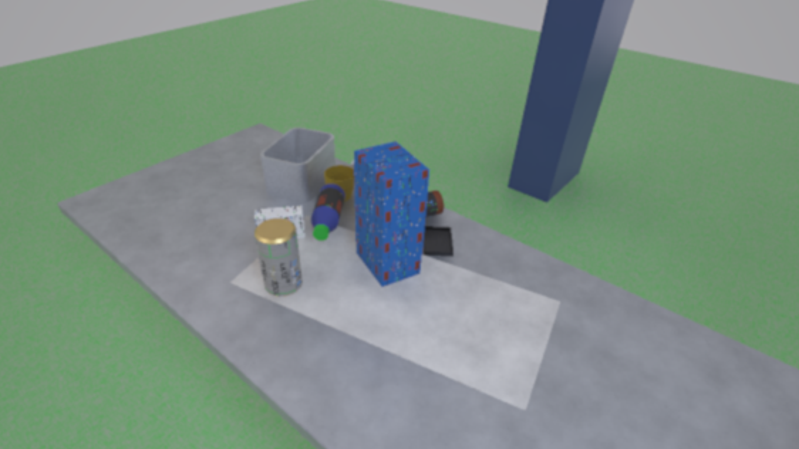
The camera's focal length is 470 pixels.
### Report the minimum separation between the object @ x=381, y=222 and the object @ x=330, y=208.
about 0.056 m

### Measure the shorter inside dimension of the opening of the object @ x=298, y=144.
about 0.102 m

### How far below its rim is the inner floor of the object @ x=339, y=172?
about 0.053 m

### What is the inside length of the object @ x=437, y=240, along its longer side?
about 0.075 m

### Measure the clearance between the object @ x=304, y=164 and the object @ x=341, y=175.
about 0.018 m

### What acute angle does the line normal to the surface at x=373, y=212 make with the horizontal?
about 0°

